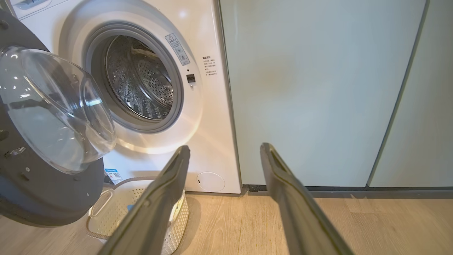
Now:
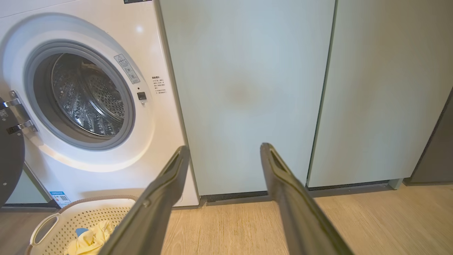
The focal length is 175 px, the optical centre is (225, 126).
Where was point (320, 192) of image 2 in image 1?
[381, 193]
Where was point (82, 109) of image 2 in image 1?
[132, 93]
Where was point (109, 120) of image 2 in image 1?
[155, 105]
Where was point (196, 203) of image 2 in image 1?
[238, 191]
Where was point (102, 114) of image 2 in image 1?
[150, 98]
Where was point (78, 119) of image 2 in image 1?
[128, 103]
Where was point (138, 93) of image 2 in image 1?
[188, 75]
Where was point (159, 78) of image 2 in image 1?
[210, 58]
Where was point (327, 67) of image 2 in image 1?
[414, 42]
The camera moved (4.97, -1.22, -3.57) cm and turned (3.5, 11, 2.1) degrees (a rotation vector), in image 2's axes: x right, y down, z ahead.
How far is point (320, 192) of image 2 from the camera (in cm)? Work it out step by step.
In image 1: (381, 193)
Lens distortion: too large to triangulate
Estimated depth ~ 71.4 cm
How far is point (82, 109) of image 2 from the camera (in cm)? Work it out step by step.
In image 1: (132, 93)
Lens distortion: small
Corrected for the turn = (132, 93) rotated by (-3.5, -11, -2.1) degrees = (83, 105)
Disparity in y = 105 - 109 = -4 px, too small to triangulate
Estimated depth ~ 58.7 cm
